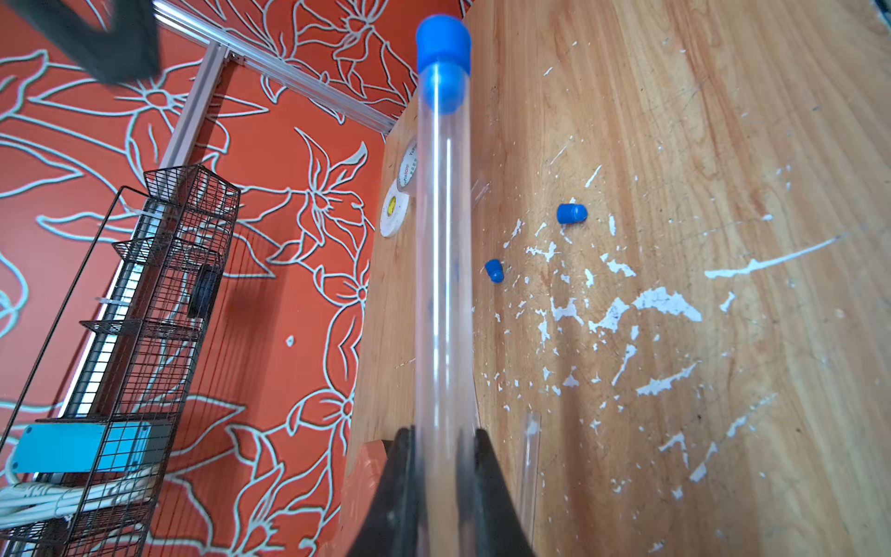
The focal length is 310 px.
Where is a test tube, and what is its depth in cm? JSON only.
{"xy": [443, 323], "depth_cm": 7.9}
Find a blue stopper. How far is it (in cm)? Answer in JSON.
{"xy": [571, 211], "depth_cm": 25.1}
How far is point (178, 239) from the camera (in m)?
0.541
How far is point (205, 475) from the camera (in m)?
0.508
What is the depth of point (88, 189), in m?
0.513
